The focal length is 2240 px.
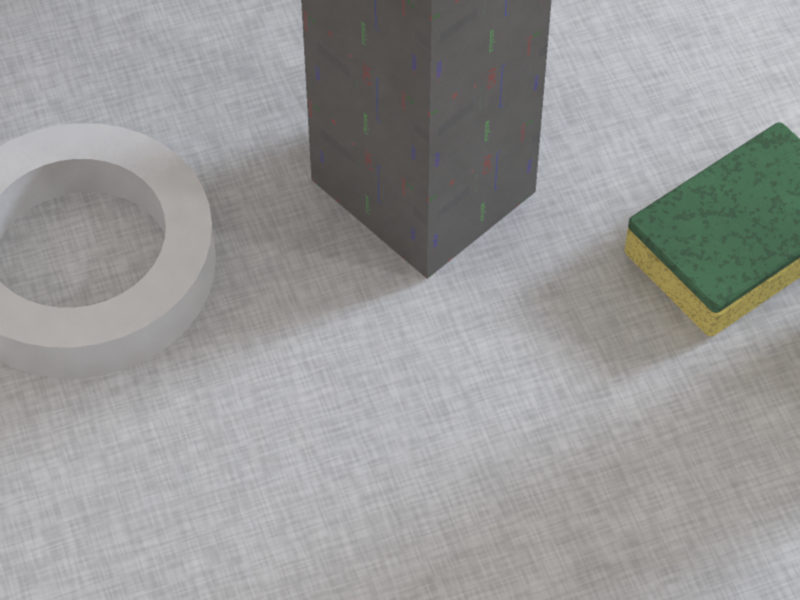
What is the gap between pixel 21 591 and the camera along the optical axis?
871 mm

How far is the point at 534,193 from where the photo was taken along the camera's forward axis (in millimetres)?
976

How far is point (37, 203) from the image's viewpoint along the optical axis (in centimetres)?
97.2

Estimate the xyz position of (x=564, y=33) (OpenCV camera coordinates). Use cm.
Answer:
(7.5, -12.2, 102.5)

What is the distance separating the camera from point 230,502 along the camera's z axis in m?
0.892

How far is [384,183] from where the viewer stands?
0.924 m

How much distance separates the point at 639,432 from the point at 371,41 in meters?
0.194

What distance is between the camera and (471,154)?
2.969 ft

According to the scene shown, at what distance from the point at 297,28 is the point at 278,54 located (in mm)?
17

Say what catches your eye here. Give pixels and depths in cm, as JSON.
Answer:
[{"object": "sponge", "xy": [726, 232], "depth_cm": 93.4}]

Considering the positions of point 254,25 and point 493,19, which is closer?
point 493,19

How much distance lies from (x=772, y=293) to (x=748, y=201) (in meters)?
0.040

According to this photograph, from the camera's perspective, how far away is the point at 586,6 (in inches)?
40.72

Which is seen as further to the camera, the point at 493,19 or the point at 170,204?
the point at 170,204

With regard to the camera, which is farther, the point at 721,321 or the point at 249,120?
the point at 249,120

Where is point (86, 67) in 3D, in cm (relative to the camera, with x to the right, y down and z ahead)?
(-14.2, -10.5, 101.5)

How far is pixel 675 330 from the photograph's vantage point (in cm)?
93.7

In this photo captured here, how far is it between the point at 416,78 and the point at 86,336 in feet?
0.577
